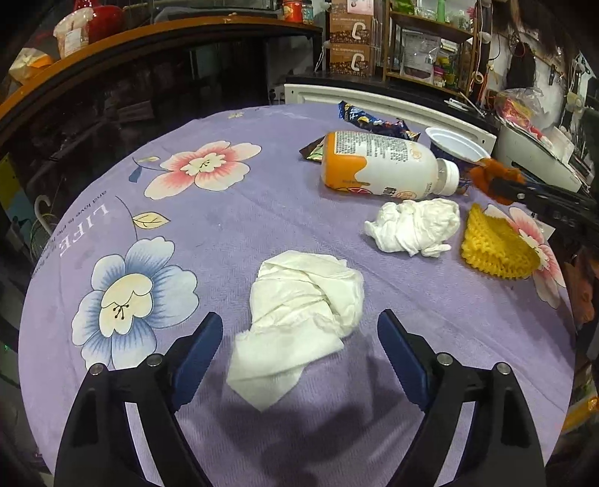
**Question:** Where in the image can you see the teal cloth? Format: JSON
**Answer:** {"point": null}

**Question:** Compute the depth of the flattened white tissue near 300,285 in camera coordinates. (Unit: inches) Format: JSON
**Answer:** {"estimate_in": 5.3}

**Question:** does the spot at 119,275 sit closer to the lens than the spot at 120,209 does
Format: JSON
**Answer:** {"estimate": true}

**Question:** Say whether the purple flowered tablecloth near 224,224 sits closer to the lens than the spot at 201,436 does. Format: JSON
**Answer:** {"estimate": false}

**Question:** How far off is the spot at 398,413 from whoever took this picture? (Unit: inches) Format: JSON
**Answer:** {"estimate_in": 3.8}

